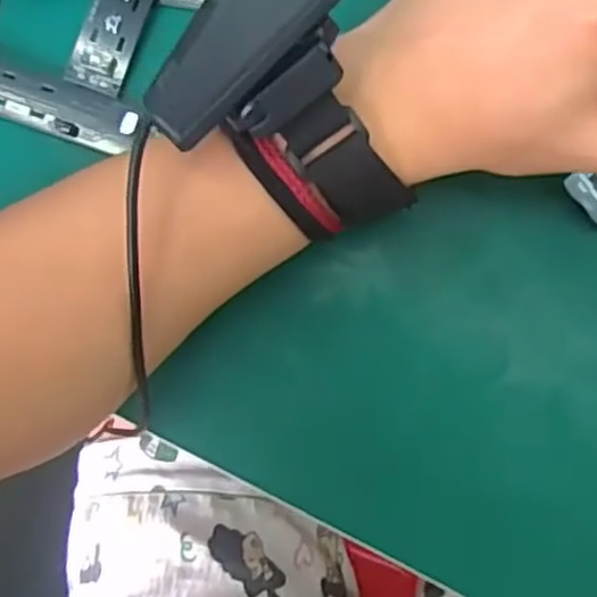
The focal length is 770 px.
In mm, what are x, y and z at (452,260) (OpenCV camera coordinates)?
(63, -16, 316)

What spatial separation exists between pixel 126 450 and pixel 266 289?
25.6cm

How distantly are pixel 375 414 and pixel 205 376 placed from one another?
0.239ft

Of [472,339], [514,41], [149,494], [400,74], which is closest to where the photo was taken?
[514,41]

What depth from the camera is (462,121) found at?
9.81 inches

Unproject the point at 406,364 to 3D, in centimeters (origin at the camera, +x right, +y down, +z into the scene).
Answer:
(4.5, 2.7, 32.3)

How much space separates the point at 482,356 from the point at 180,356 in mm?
124

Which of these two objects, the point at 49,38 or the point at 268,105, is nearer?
the point at 268,105

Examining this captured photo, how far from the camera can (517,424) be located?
32.0 centimetres

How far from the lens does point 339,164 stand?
260 mm

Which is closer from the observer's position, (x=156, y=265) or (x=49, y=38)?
(x=156, y=265)

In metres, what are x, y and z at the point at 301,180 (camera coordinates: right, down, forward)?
(0.001, -0.040, 0.258)

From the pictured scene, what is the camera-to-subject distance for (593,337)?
0.312 m

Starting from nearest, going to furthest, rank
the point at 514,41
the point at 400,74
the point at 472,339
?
1. the point at 514,41
2. the point at 400,74
3. the point at 472,339

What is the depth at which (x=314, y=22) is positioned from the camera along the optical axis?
0.227 meters

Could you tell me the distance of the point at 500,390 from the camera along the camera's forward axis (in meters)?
0.321

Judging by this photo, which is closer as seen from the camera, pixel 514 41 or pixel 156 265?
pixel 514 41

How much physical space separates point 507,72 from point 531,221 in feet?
0.300

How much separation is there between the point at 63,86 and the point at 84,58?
15 mm

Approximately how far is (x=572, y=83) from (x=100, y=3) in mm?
206

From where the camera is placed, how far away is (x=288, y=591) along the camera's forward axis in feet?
1.655

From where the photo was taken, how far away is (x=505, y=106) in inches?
9.44

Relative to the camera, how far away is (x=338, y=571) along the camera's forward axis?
54.5 cm
